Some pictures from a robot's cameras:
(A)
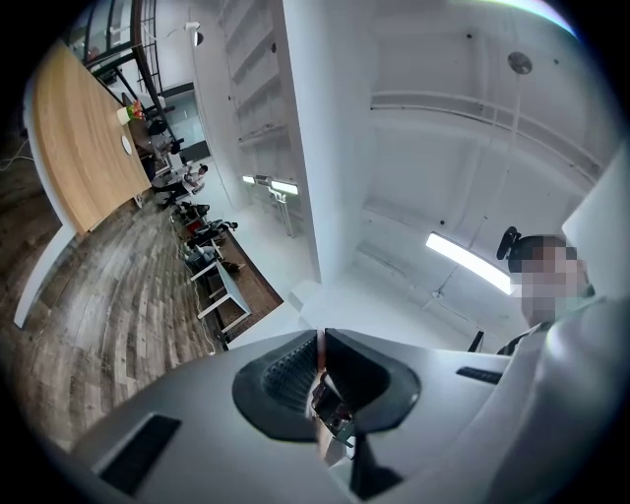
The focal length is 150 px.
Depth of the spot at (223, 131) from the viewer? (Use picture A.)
~4.41 metres

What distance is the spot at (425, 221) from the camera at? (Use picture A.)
~1.91 metres

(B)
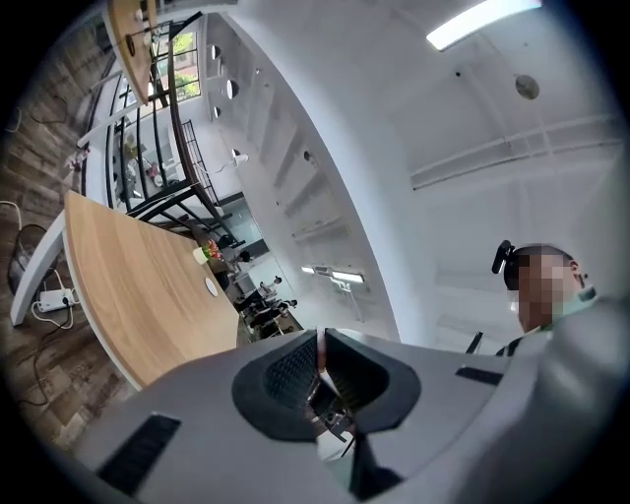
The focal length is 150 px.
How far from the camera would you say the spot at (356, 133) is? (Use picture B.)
~1.47 metres

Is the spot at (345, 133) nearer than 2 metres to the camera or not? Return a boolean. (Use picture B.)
true

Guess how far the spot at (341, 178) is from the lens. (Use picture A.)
~1.82 metres

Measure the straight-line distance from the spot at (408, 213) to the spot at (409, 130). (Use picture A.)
~1.18 metres

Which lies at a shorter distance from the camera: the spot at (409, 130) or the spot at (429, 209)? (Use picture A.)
the spot at (409, 130)

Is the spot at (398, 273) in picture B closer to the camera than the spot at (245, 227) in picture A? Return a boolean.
true

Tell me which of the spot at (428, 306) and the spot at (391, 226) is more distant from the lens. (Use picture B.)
the spot at (428, 306)

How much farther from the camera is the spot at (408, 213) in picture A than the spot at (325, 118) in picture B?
0.79 metres

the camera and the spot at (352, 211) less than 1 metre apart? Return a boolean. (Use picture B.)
false

